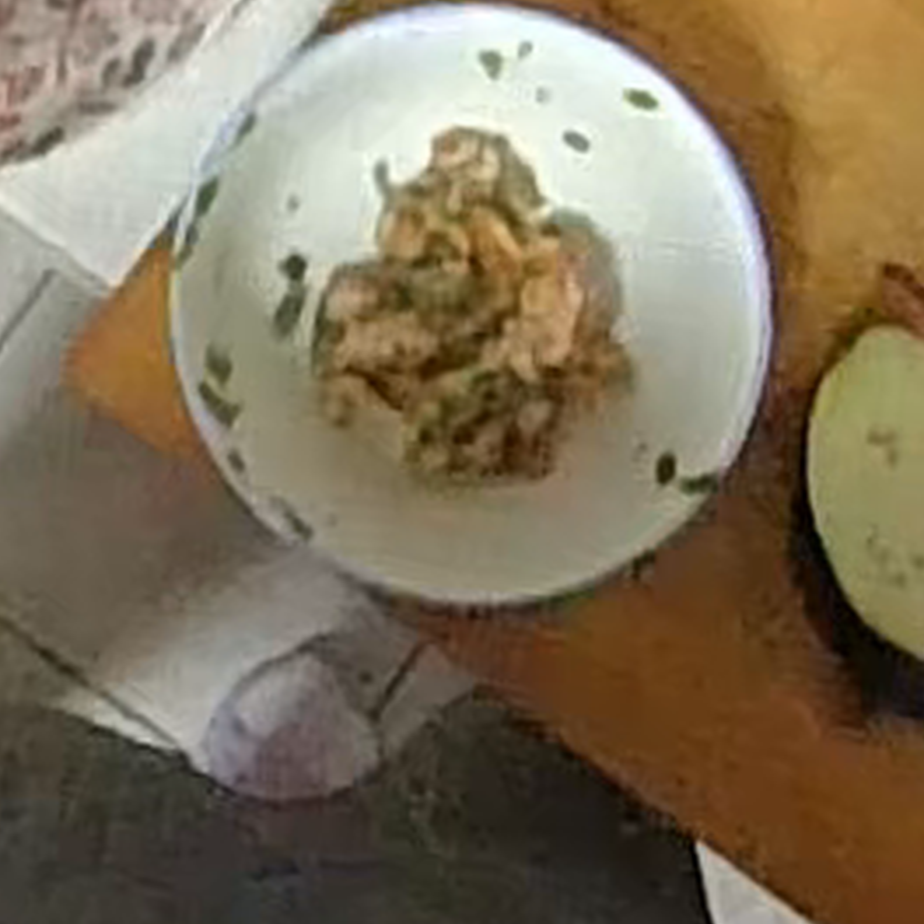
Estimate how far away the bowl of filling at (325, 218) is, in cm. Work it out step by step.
Endpoints: (469, 3), (469, 608)
True size ≈ 13.6 cm
Size in pixels = 608 − 3 = 605 px
Focal length ≈ 2200 px
Distance = focal length × true size ÷ size in pixels = 2200 × 13.6 ÷ 605 = 49.5 cm
